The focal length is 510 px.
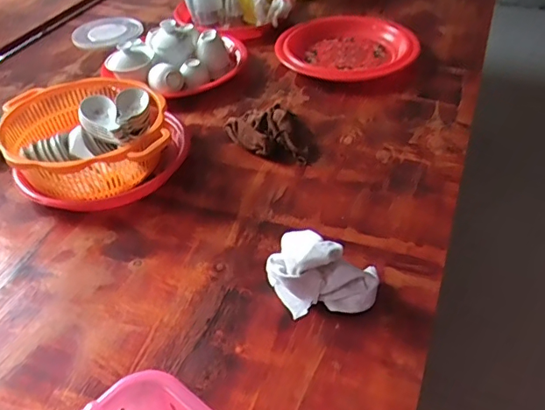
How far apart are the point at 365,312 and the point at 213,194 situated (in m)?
0.26

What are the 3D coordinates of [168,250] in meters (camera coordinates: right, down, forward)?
(-0.124, 0.054, 0.607)

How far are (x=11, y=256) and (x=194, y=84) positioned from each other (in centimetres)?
41.6

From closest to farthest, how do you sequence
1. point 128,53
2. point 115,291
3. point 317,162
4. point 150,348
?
point 150,348
point 115,291
point 317,162
point 128,53

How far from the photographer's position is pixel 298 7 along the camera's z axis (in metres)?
1.12

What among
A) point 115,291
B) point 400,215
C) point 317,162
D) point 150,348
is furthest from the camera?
point 317,162

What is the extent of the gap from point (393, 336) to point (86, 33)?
0.93 meters

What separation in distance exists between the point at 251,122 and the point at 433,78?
337 mm

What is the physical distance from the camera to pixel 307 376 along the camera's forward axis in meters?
0.47

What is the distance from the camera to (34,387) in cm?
48.1

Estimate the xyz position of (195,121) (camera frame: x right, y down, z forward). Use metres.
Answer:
(-0.122, -0.133, 0.812)

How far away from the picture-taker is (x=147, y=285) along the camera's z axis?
0.57 m

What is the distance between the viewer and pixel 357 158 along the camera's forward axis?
71.6cm

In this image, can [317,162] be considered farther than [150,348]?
Yes

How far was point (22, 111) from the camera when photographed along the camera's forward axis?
28.20 inches

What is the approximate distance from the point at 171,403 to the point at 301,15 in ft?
3.01

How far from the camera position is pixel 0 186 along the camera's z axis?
70.8 centimetres

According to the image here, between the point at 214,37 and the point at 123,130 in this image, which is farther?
the point at 214,37

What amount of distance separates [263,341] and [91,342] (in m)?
0.17

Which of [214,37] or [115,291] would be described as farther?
[214,37]

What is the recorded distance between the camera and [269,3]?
1.02 metres

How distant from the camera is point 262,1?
3.329 ft

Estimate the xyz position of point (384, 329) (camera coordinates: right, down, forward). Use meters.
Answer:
(0.113, 0.126, 0.508)
